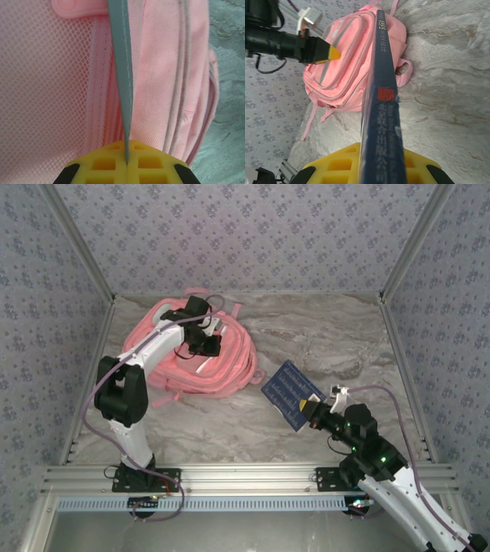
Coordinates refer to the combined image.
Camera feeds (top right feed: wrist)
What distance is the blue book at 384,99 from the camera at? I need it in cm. 6.2
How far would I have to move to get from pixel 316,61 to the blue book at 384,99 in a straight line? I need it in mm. 326
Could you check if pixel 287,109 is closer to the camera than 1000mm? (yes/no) yes
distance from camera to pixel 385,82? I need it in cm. 7.0
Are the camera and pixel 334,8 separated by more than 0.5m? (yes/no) yes
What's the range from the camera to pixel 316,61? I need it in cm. 35.2
